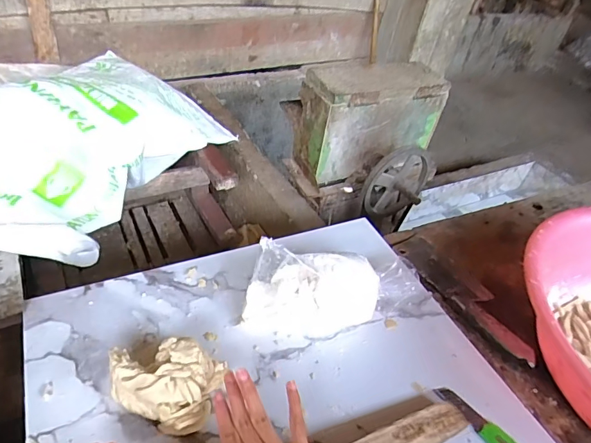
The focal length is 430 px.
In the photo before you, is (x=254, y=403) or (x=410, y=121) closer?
(x=254, y=403)

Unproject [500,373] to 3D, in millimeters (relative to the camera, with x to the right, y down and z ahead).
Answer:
(255, 189, 538)

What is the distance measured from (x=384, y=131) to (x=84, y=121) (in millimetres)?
669

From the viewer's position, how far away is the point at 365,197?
101.3 cm

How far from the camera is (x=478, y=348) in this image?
560mm

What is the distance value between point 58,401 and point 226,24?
1.393 m

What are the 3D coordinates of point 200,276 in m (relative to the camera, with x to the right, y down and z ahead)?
(-0.127, 0.074, 0.581)

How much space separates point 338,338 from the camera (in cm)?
53.5

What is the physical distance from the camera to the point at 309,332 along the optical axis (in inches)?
20.83

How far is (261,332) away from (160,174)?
677 millimetres

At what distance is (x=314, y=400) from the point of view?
472 mm

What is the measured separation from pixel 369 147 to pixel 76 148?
65.6cm

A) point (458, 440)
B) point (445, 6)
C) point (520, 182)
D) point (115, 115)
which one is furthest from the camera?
point (520, 182)

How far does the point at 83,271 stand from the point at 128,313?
597 mm

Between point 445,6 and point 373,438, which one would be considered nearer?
point 373,438

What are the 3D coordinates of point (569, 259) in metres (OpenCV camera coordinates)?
(0.393, 0.054, 0.621)

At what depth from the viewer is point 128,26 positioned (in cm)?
135.8

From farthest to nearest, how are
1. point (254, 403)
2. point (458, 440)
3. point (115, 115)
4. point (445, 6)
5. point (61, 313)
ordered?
point (445, 6) > point (115, 115) > point (61, 313) > point (458, 440) > point (254, 403)

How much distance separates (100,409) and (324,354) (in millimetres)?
247

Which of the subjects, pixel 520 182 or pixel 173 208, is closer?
pixel 173 208

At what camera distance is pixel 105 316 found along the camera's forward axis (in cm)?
51.9

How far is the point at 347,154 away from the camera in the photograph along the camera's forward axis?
1.041 metres

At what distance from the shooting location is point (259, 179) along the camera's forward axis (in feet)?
3.702
